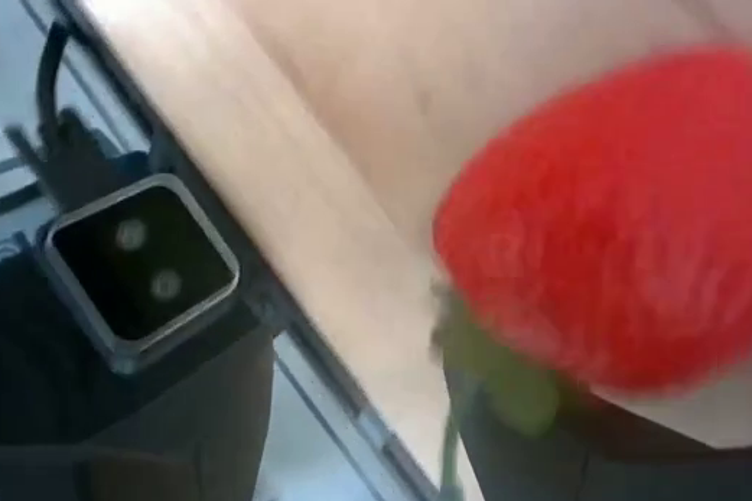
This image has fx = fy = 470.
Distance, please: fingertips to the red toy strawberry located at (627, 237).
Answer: Roughly 65 millimetres
